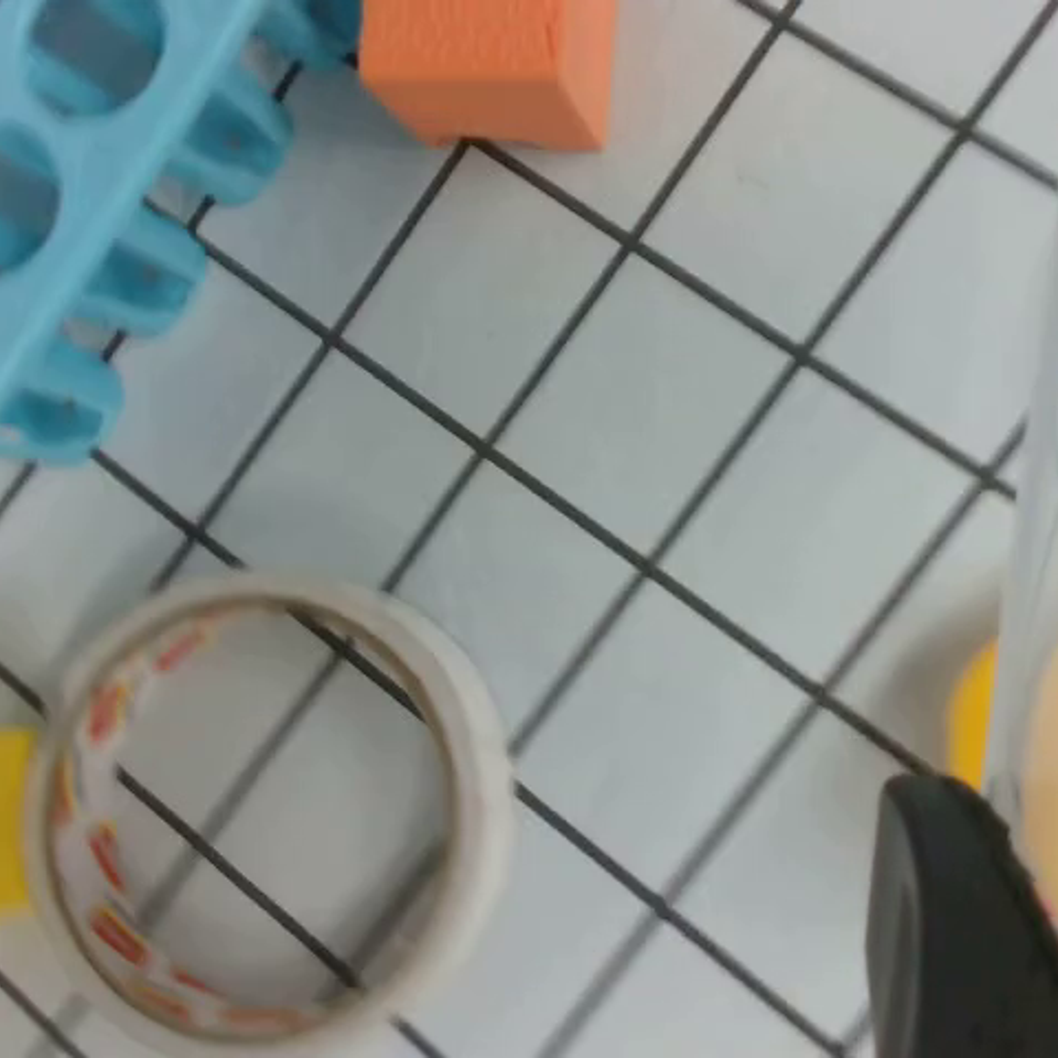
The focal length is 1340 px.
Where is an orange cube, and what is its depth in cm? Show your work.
Position in the image: (463, 67)
Endpoints: (362, 74), (609, 74)
Apparent size = 609 − 362 = 247 px
Actual size ≈ 5.0 cm
Distance = focal length × actual size / apparent size = 1340 × 5.0 / 247 = 27.1 cm
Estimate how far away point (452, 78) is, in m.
0.25
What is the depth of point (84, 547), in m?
0.29
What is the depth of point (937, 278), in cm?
25.9
